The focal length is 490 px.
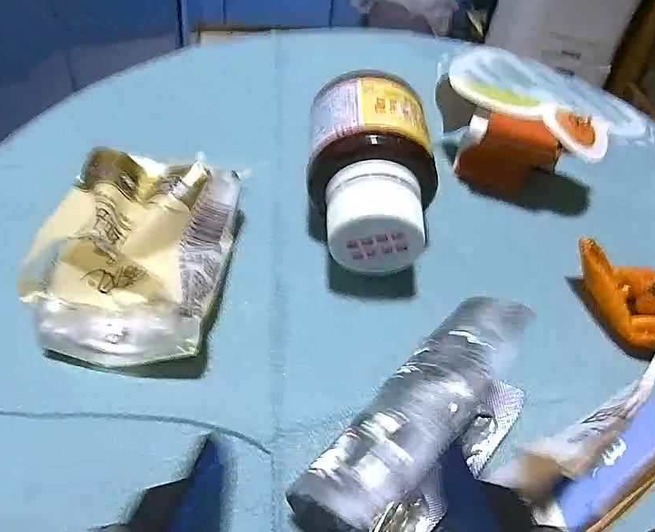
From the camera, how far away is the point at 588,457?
99 mm

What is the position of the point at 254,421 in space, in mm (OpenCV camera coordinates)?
(-20, 42, 127)

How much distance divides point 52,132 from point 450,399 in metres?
0.21

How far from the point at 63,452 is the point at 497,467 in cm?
12.3

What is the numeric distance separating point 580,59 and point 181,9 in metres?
1.08

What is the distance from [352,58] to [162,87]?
11.0 centimetres

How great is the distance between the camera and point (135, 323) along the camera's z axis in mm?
127

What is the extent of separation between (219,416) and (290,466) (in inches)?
0.95

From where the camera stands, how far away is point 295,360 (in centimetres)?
14.1

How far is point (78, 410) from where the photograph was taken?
0.12 m

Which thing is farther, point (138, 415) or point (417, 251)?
point (417, 251)

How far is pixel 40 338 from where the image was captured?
128mm

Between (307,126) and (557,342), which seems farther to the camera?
(307,126)

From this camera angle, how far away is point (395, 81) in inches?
6.62

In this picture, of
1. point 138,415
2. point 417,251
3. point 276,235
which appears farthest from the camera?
point 276,235

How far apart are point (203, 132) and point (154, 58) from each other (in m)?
1.00

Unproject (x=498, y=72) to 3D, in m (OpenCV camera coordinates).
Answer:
(0.110, -0.129, 0.289)

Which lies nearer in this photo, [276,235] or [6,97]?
[276,235]

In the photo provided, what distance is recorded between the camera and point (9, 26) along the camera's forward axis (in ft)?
1.33

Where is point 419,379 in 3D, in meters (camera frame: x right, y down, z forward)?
(0.022, 0.027, 0.112)

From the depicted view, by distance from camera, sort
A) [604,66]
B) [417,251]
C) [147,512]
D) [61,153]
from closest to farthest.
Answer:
[147,512] < [417,251] < [61,153] < [604,66]

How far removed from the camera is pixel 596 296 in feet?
0.53

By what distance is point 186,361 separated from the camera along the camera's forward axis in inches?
5.38
